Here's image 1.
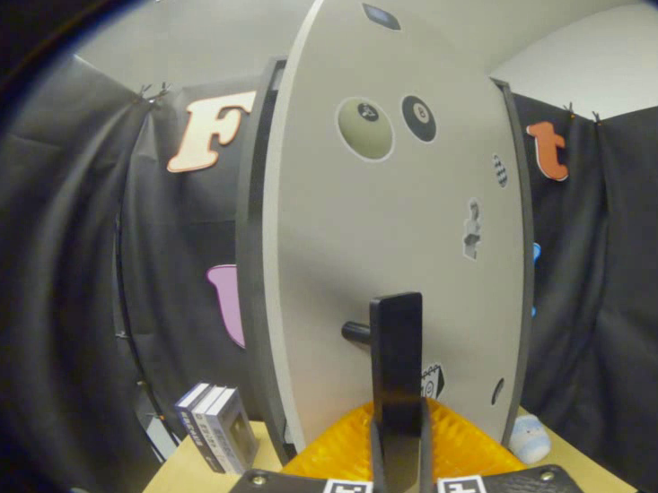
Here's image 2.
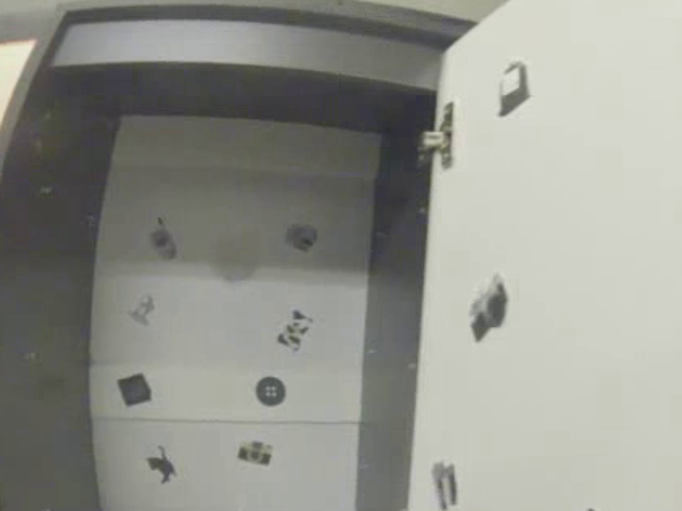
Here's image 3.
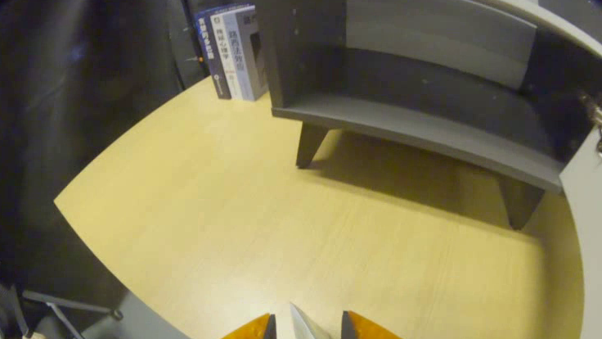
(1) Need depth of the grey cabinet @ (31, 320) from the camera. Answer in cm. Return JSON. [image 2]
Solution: {"answer_cm": 49.2}
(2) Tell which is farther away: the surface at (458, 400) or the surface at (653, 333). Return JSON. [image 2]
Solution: {"answer": "surface at (458, 400)"}
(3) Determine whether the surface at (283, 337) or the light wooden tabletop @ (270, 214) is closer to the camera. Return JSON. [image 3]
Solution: {"answer": "surface at (283, 337)"}
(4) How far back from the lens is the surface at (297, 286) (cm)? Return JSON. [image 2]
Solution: {"answer_cm": 77.4}
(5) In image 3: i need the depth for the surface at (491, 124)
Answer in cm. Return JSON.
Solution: {"answer_cm": 25.1}
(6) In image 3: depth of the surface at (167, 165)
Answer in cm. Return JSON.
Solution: {"answer_cm": 39.0}
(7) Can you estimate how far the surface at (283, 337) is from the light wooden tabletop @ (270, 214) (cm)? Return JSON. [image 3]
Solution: {"answer_cm": 16.0}
